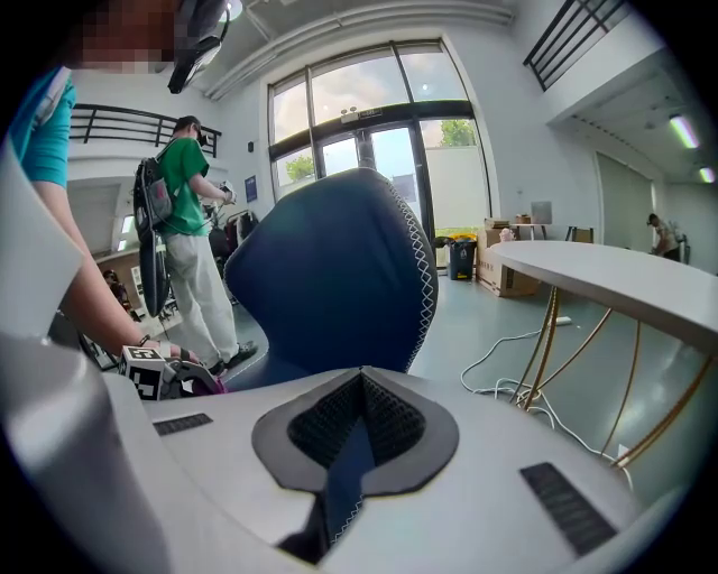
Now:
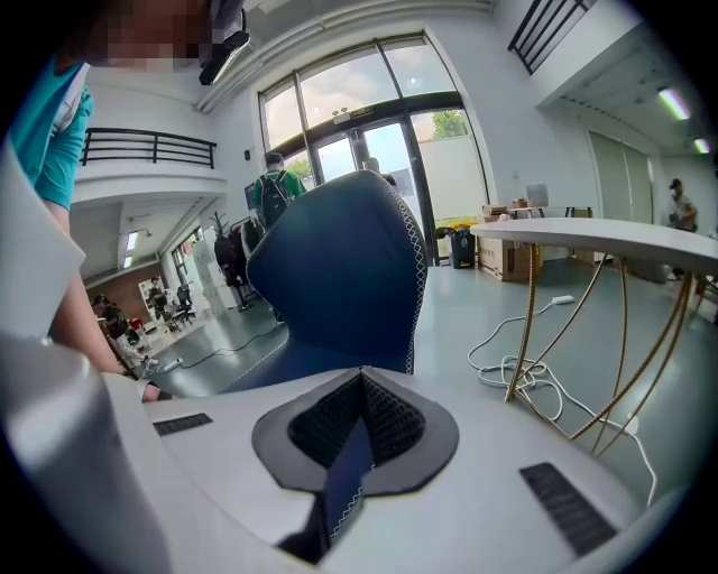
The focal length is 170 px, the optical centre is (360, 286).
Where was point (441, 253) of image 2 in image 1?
[439, 263]
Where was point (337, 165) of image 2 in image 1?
[340, 164]
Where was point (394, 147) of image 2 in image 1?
[400, 151]
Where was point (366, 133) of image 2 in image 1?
[373, 135]
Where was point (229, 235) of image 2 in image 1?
[224, 227]
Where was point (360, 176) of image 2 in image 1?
[360, 175]
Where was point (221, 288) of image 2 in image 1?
[214, 281]
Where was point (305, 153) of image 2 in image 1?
[310, 150]
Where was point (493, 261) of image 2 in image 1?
[491, 275]
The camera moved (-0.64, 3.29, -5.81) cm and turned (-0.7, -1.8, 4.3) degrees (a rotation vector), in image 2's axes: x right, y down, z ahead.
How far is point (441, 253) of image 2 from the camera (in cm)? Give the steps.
Match in image 1: (439, 263)
Lens distortion: small
Without the rotation = (439, 263) rotated by (0.7, 1.8, -4.3) degrees = (444, 254)
Parallax in x = 444 - 441 = 3 px, too small to triangulate
Depth: about 247.0 cm
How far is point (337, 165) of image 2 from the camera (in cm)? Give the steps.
Match in image 1: (340, 164)
Lens distortion: too large to triangulate
Depth: about 242.4 cm
